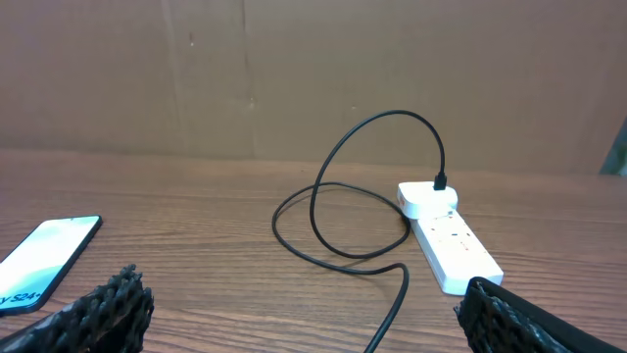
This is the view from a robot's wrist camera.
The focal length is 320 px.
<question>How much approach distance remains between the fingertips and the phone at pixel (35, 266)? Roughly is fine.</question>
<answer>The forward offset of the phone at pixel (35, 266) from the gripper's fingertips along the tool axis is 20 cm.</answer>
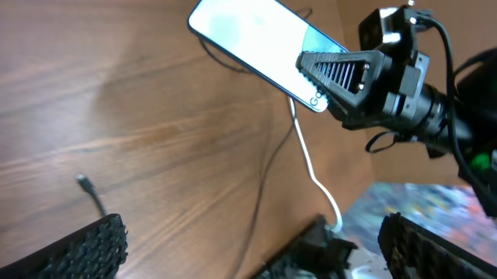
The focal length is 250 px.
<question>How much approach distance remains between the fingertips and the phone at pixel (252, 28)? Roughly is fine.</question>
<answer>The forward offset of the phone at pixel (252, 28) from the gripper's fingertips along the tool axis is 20 cm.</answer>
